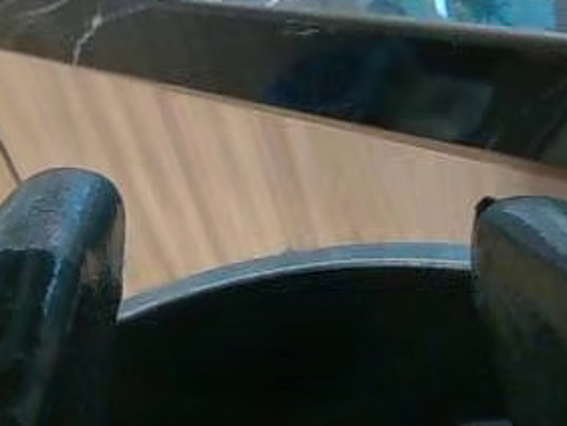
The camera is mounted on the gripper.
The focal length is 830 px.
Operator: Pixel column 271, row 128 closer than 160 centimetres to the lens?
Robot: yep
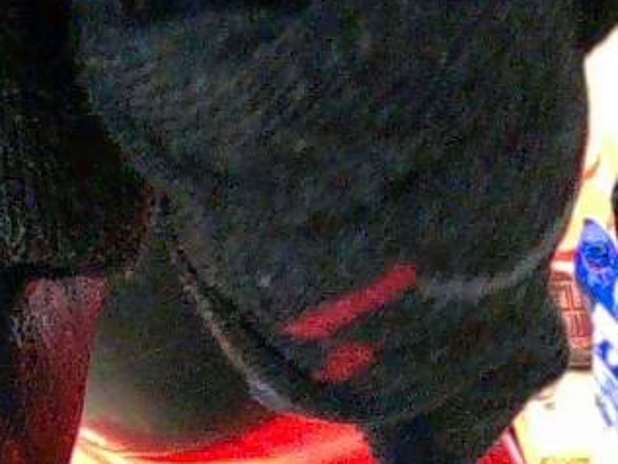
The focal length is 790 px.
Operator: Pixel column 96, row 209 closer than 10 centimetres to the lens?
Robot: yep
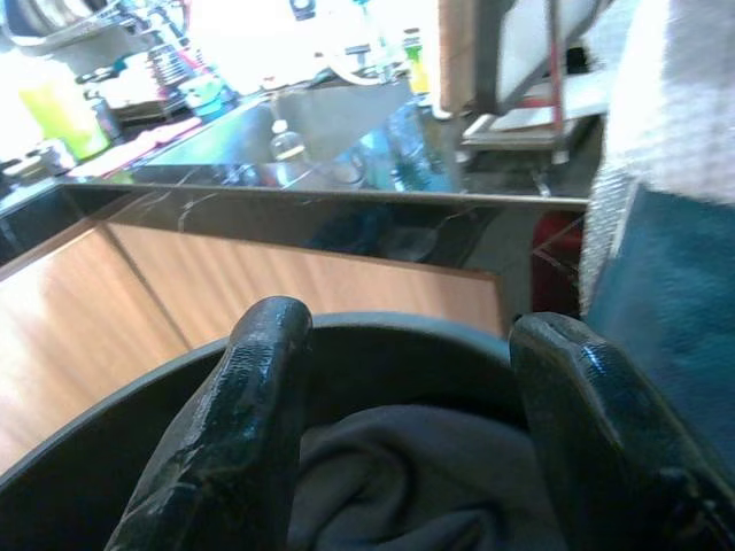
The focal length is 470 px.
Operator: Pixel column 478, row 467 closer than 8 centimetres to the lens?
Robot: nope
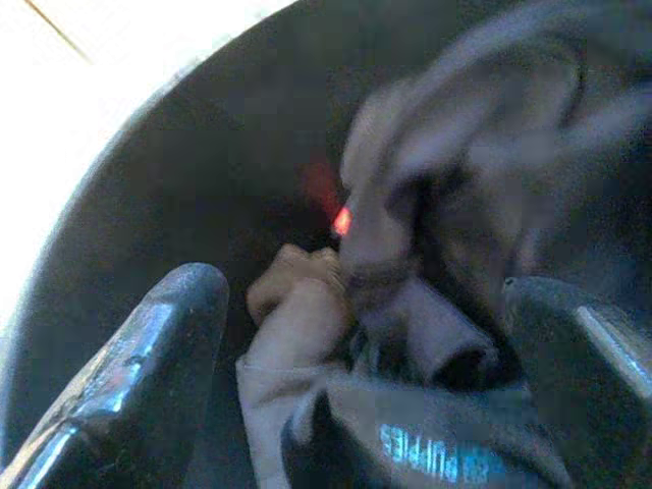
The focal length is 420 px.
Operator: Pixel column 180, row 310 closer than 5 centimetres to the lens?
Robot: nope
